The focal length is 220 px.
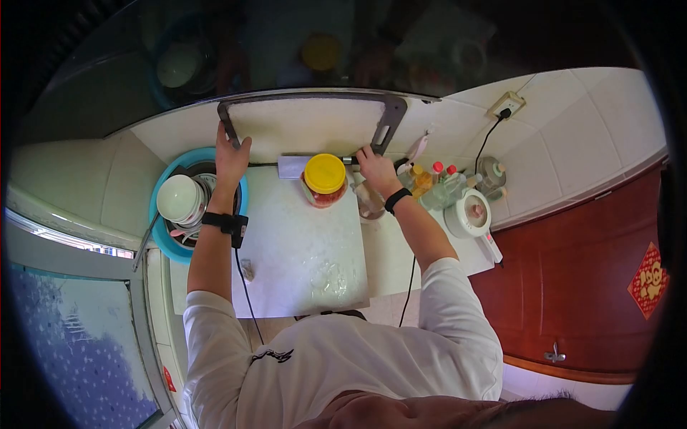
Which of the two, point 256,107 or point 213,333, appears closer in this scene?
point 213,333

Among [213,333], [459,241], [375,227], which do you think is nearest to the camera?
[213,333]

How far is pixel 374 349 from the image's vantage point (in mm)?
278

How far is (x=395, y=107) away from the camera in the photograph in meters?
0.434

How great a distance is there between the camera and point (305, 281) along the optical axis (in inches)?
22.20

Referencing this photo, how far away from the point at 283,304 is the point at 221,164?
0.383 meters

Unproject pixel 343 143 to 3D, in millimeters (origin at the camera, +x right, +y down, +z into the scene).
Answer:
(9, -198, 557)

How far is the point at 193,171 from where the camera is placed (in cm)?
53.4

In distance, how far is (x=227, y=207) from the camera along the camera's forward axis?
0.362 m

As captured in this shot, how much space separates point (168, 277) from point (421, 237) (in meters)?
0.718

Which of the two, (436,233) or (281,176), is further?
(281,176)

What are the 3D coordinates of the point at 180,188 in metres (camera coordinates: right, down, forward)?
(-0.387, -0.074, 0.429)

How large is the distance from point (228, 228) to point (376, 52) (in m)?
0.549

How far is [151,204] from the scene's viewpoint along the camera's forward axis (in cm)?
44.7

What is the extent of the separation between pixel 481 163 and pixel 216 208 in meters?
0.870

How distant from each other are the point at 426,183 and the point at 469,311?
50.6cm

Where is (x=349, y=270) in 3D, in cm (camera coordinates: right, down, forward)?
(2.5, 14.3, 58.6)

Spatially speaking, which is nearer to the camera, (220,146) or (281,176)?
(220,146)

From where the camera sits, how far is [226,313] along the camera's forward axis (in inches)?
11.11

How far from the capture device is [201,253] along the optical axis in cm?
30.7

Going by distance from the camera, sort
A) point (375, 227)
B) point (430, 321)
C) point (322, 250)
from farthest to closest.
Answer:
point (375, 227) > point (322, 250) > point (430, 321)

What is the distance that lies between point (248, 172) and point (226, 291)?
1.290ft

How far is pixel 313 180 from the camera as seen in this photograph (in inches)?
18.92
